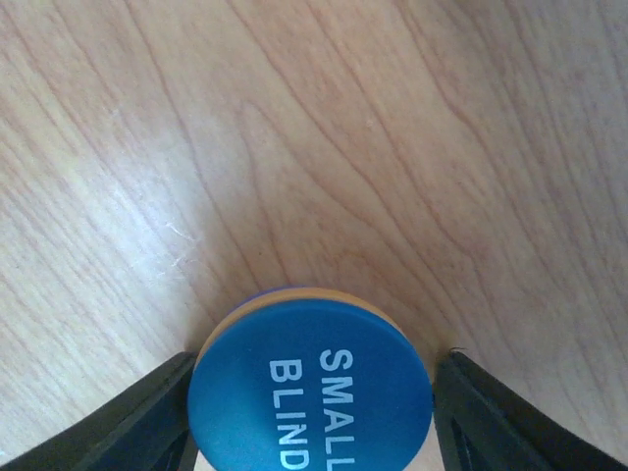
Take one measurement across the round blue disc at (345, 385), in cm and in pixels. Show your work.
True size: about 4.7 cm
Opposite edges: (190, 385), (430, 385)
Apparent size = 430 - 190 = 240 px
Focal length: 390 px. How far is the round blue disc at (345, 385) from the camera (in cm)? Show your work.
Distance from the camera = focal length * true size / apparent size = 390 * 4.7 / 240 = 7.6 cm
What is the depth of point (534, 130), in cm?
7.8
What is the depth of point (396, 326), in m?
0.089
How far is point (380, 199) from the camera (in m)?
0.083
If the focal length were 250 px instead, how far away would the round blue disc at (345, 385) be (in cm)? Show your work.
Distance from the camera = focal length * true size / apparent size = 250 * 4.7 / 240 = 4.9 cm
